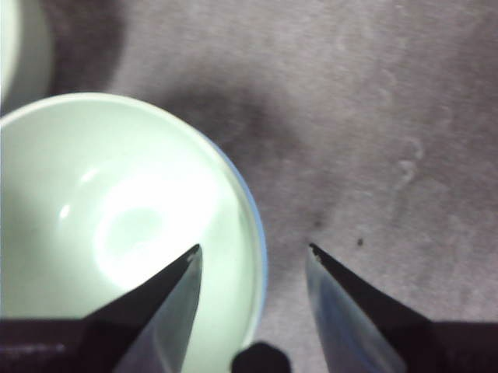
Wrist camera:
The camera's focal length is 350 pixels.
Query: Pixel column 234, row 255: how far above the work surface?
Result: 0.9 inches.
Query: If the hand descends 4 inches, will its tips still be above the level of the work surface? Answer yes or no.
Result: No.
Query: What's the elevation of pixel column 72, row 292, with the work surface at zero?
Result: 1.0 inches.
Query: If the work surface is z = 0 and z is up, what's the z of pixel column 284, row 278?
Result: 0.0 inches.
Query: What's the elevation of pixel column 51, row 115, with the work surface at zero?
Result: 2.3 inches.
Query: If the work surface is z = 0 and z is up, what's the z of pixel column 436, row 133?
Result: 0.0 inches.
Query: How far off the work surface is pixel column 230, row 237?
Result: 0.8 inches.
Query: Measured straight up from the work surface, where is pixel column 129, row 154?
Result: 1.0 inches.
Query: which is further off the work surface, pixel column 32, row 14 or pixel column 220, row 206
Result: Pixel column 32, row 14.
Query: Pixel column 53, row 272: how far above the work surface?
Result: 1.2 inches.
